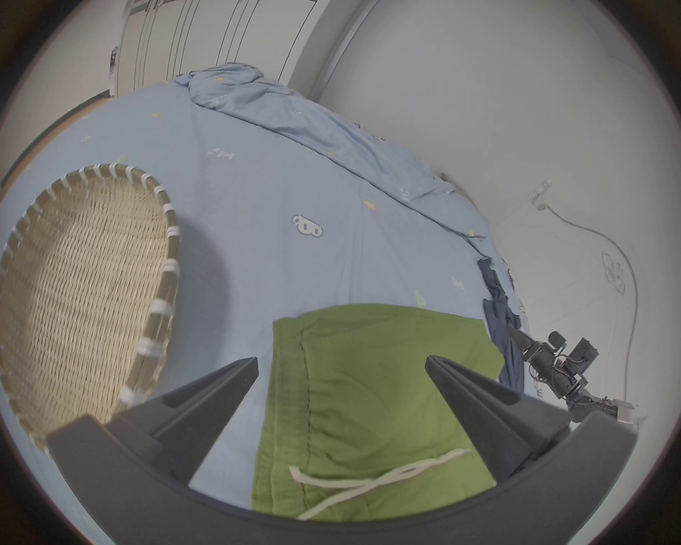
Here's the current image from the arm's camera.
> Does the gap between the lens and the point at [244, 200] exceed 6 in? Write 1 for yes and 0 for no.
1
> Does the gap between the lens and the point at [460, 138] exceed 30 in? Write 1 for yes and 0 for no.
1
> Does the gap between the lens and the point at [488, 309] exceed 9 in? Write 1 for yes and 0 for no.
1
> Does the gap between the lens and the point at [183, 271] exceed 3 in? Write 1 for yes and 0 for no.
1
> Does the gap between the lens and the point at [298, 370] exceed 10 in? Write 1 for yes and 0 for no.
0
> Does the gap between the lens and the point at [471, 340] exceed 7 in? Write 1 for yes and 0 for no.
1
